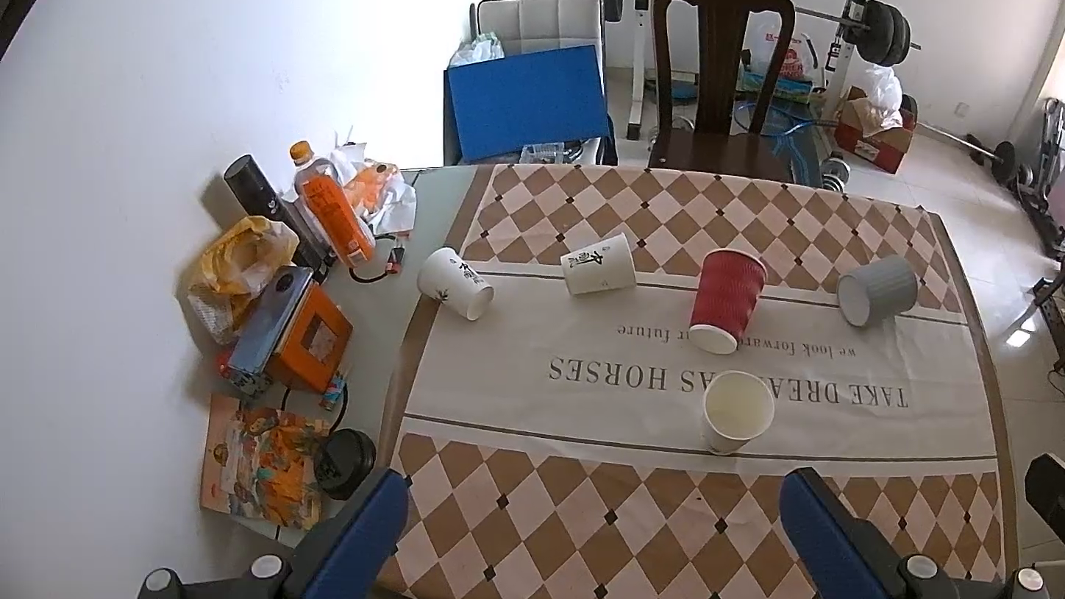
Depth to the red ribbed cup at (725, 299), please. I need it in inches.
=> 20.5 in
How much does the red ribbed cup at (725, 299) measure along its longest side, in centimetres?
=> 13.0 cm
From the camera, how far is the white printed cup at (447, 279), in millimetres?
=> 567 mm
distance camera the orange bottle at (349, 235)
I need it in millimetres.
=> 611 mm
